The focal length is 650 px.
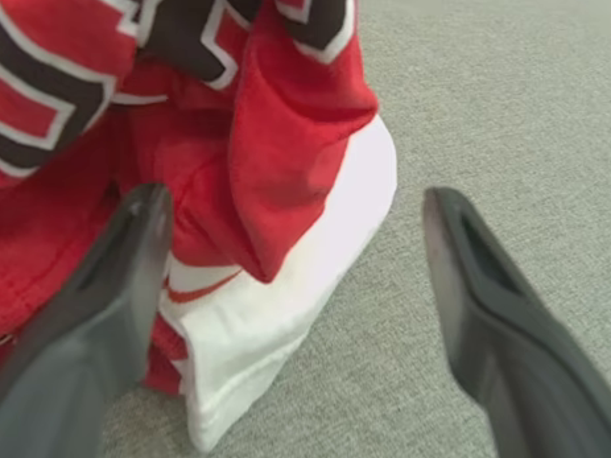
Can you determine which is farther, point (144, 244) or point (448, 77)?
point (448, 77)

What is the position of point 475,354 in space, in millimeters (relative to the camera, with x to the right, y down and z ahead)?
(21, 15, 84)

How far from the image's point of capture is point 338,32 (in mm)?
105

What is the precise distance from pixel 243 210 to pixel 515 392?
63 mm

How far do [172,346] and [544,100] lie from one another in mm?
342

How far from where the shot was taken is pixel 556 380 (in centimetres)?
7.3

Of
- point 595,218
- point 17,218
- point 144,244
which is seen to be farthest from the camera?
point 595,218

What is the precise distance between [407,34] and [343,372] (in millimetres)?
262

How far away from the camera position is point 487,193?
322mm

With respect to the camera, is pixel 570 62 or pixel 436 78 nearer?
pixel 436 78

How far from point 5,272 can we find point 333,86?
0.245 feet

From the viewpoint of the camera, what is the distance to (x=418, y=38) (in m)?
0.412

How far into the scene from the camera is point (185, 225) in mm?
132

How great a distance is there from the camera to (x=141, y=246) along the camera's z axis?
0.097 meters

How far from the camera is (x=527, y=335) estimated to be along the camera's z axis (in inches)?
3.10

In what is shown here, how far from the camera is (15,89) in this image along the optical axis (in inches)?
3.85

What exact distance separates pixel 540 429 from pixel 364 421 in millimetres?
144

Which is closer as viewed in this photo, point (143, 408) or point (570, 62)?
point (143, 408)

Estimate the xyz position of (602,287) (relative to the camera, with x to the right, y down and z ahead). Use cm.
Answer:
(13.7, 2.6, 30.9)

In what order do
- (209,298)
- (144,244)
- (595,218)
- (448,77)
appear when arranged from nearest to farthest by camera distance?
(144,244) → (209,298) → (595,218) → (448,77)

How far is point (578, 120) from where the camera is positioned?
0.424 meters

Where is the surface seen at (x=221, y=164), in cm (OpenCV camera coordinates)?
(-1.7, -1.3, 12.7)
